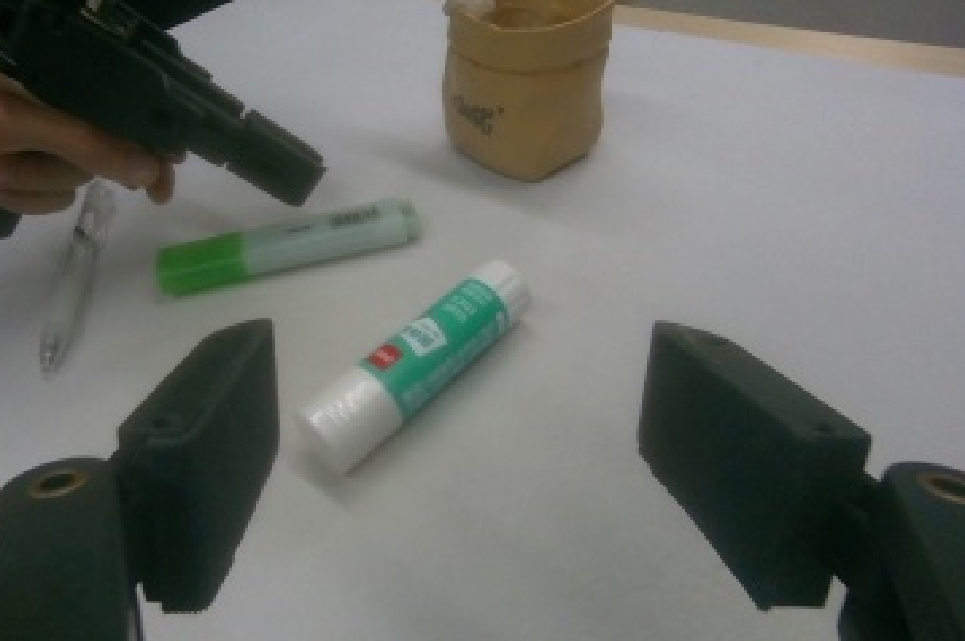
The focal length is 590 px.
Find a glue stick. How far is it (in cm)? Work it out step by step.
Position in the image: (362, 408)
Edge pixels: (393, 336), (439, 389)
Apparent size = √((439 - 393)² + (389 - 336)²) = 70 px
Real size ≈ 2.4 cm
Distance = focal length × real size / apparent size = 590 × 2.4 / 70 = 20.2 cm
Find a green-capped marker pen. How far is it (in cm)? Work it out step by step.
Position in the image: (211, 262)
Edge pixels: (157, 274), (417, 216)
Apparent size = √((417 - 157)² + (274 - 216)²) = 266 px
Real size ≈ 12.1 cm
Distance = focal length × real size / apparent size = 590 × 12.1 / 266 = 26.8 cm
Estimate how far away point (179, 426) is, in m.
0.068
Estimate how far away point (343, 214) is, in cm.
27.7
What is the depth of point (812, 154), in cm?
29.3
